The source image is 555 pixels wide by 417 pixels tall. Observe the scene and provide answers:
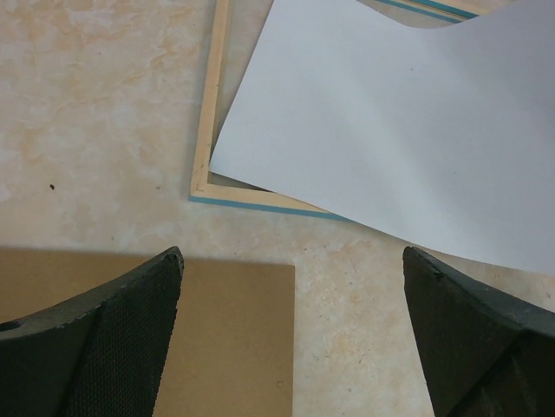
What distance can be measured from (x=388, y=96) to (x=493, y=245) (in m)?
0.213

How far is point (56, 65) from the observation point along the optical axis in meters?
0.381

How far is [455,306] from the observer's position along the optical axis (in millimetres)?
97

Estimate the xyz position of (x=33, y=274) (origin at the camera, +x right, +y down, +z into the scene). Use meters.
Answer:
(-0.210, 0.056, 0.328)

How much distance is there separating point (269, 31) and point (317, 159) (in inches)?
6.71

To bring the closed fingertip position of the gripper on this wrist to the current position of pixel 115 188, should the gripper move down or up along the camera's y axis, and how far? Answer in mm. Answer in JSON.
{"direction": "up", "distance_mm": 38}

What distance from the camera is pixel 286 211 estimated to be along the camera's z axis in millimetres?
396

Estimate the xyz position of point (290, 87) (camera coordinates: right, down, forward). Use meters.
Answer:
(0.015, -0.141, 0.437)

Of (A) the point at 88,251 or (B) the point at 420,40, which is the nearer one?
(A) the point at 88,251

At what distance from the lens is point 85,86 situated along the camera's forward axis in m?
0.383

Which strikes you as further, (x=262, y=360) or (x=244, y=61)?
(x=244, y=61)

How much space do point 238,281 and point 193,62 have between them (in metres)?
0.243

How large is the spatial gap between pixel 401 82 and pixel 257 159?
218 mm

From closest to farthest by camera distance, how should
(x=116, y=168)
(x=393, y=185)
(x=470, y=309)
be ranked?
(x=470, y=309)
(x=116, y=168)
(x=393, y=185)

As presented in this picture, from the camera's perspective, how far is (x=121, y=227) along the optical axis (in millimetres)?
357

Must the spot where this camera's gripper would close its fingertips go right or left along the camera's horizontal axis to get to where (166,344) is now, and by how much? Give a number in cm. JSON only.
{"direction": "left", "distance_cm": 4.5}

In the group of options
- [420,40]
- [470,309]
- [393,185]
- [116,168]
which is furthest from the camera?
[420,40]

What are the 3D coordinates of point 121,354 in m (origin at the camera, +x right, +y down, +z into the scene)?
(-0.040, 0.037, 0.096)

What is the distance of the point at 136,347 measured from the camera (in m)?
0.106

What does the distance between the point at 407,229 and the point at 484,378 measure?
0.342m

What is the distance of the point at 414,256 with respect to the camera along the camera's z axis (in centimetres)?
13.4

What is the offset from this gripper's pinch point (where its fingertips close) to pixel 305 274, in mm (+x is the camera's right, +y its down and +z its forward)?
(23, 48, 237)

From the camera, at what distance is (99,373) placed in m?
0.086

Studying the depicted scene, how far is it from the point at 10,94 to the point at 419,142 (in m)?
0.432

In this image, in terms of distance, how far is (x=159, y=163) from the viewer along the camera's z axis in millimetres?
380

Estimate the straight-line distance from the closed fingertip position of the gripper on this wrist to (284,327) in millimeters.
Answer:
237
